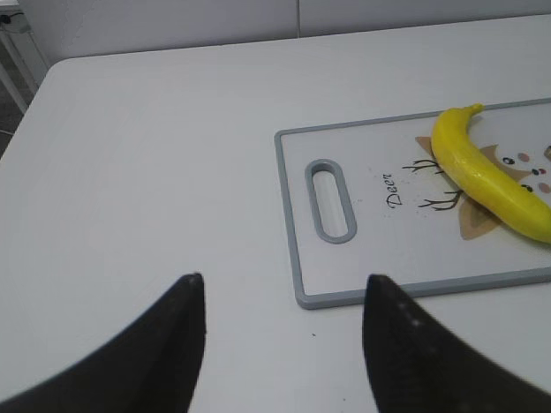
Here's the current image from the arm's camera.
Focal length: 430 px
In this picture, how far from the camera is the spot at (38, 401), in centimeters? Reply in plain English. Relative to the camera, the spot at (38, 401) sits at a depth of 6.5 centimeters.
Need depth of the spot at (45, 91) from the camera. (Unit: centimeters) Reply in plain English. In this image, the depth of the spot at (45, 91) is roughly 62.1 centimeters.
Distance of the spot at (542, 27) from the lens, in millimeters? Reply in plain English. The spot at (542, 27) appears at a camera distance of 627 millimeters.
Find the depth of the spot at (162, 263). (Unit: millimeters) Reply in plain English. The spot at (162, 263) appears at a camera distance of 420 millimeters.
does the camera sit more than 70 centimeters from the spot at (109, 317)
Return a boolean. False
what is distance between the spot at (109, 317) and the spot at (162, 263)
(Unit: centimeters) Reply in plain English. Between the spot at (109, 317) and the spot at (162, 263), the distance is 6.5 centimeters.
